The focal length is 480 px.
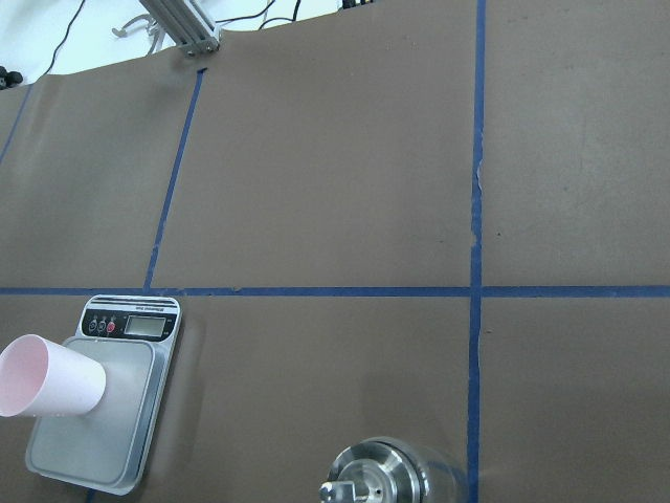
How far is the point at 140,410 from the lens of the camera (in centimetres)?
49.0

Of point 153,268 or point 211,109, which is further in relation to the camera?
point 211,109

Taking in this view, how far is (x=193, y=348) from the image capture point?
53.6 centimetres

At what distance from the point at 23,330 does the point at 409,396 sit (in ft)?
1.720

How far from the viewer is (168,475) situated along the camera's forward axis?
48.8cm

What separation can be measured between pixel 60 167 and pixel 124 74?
18.0cm

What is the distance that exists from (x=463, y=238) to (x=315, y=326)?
17.2 centimetres

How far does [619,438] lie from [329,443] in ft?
0.778

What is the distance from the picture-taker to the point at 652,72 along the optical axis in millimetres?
470

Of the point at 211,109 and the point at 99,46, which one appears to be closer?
the point at 211,109

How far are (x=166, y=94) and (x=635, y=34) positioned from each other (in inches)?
23.86

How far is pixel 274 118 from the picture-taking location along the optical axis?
0.627 metres

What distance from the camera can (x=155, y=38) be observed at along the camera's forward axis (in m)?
0.946

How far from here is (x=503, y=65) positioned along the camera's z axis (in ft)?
1.757

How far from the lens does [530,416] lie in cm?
39.5

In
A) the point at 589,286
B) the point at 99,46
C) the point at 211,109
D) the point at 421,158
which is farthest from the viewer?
the point at 99,46

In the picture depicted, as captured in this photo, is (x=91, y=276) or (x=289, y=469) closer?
(x=289, y=469)

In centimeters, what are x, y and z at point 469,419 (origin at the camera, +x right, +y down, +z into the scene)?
(11.3, 14.4, 41.0)

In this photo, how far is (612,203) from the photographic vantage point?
437 mm

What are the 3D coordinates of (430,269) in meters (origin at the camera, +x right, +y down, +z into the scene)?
(0.093, 0.020, 0.474)

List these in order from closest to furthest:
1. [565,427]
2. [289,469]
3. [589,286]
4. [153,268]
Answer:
[565,427] < [589,286] < [289,469] < [153,268]

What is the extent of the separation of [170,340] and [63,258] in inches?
10.17

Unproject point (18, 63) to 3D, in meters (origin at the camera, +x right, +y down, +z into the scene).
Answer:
(-0.751, -0.440, 1.137)
